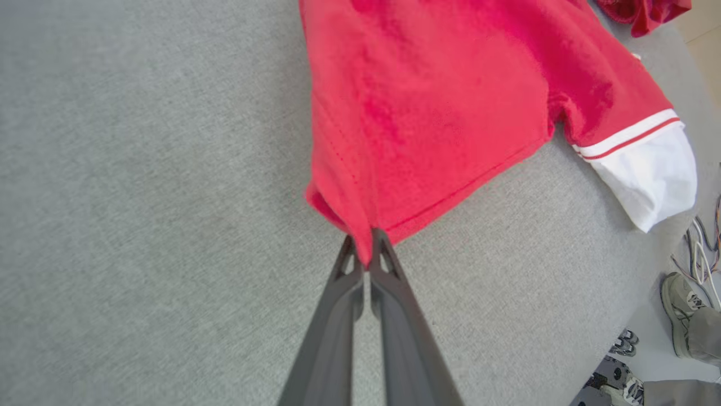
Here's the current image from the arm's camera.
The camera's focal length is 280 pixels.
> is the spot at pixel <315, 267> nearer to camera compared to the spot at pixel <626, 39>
yes
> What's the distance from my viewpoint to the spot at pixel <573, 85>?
around 20.6 centimetres
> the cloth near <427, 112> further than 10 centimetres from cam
yes
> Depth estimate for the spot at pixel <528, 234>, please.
around 20.9 centimetres
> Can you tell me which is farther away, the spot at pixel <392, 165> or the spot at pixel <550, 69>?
the spot at pixel <550, 69>
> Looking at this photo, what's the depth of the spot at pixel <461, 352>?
around 18.1 centimetres
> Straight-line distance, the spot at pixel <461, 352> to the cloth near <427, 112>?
around 15.9 centimetres
